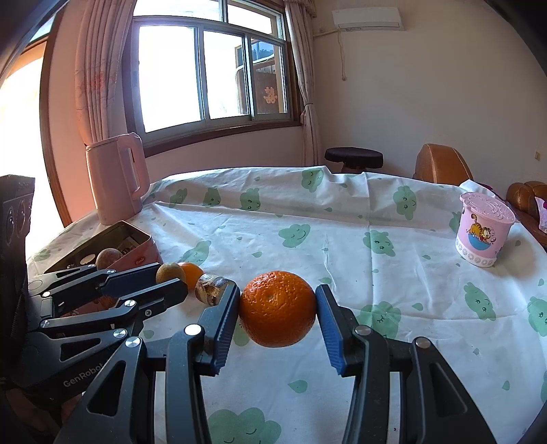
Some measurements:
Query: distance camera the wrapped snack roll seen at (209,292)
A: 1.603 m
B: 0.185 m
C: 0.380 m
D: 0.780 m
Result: B: 0.185 m
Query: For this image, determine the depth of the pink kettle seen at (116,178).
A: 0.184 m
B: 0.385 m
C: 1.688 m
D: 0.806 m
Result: B: 0.385 m
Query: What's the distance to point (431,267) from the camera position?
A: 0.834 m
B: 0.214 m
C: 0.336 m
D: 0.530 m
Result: B: 0.214 m
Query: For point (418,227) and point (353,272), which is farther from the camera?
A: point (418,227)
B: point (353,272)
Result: A: point (418,227)
